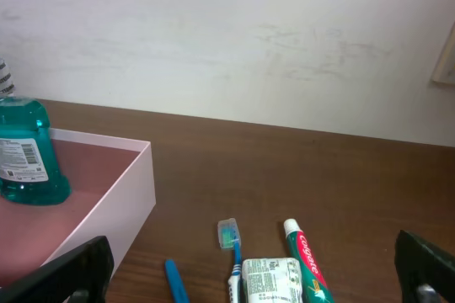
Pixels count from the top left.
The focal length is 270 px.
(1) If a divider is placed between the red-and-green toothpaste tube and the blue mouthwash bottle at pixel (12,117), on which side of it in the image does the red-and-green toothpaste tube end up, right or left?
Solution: right
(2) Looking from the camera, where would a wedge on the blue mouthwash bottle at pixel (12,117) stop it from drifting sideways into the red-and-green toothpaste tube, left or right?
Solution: right
